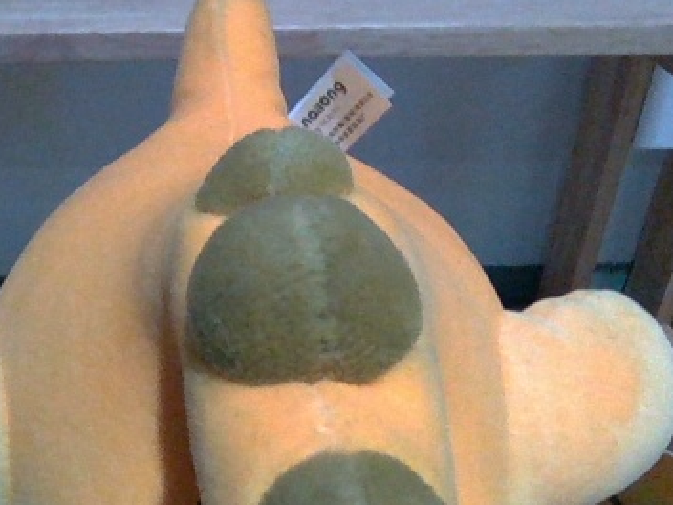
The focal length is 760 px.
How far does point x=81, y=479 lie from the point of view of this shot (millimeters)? Around 116 millimeters.
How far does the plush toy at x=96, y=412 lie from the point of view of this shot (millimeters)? Around 118 millimeters.
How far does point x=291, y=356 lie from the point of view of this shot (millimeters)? Around 70 millimeters.
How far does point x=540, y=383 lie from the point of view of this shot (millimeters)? Around 159 millimeters.
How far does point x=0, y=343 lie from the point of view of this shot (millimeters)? Around 137 millimeters.
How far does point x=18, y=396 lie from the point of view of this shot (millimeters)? Around 129 millimeters.
